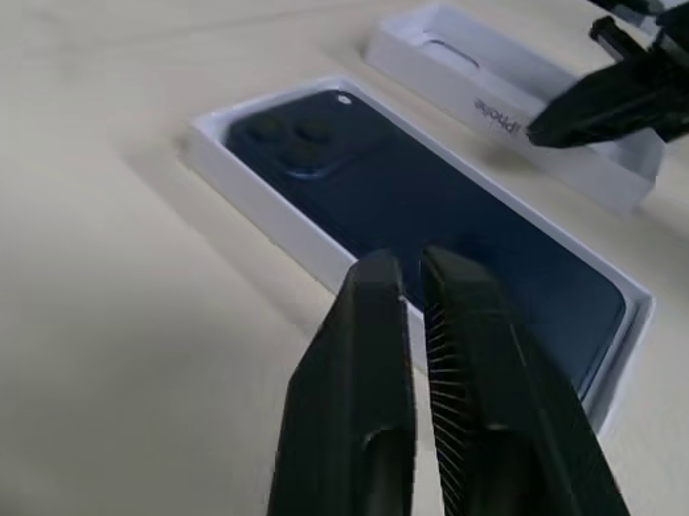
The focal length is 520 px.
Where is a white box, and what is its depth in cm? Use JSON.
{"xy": [429, 58], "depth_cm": 29.5}
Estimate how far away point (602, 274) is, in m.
0.21
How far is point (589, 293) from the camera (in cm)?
20.2
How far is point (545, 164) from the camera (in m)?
0.29
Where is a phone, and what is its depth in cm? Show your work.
Location: (340, 168)
Opposite edges: (263, 111), (603, 358)
Size in the image = √((603 − 263)² + (358 − 111)²) = 420 px
True size ≈ 16.0 cm
Distance from the camera = focal length × true size / size in the image = 520 × 16.0 / 420 = 19.8 cm
